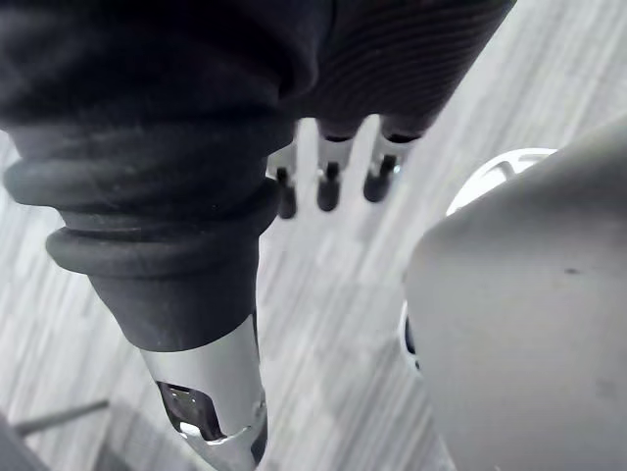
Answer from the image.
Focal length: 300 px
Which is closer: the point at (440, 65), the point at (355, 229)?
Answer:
The point at (440, 65)
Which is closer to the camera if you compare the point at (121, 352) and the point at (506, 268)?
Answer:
The point at (506, 268)
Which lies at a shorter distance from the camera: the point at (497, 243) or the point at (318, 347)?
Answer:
The point at (497, 243)
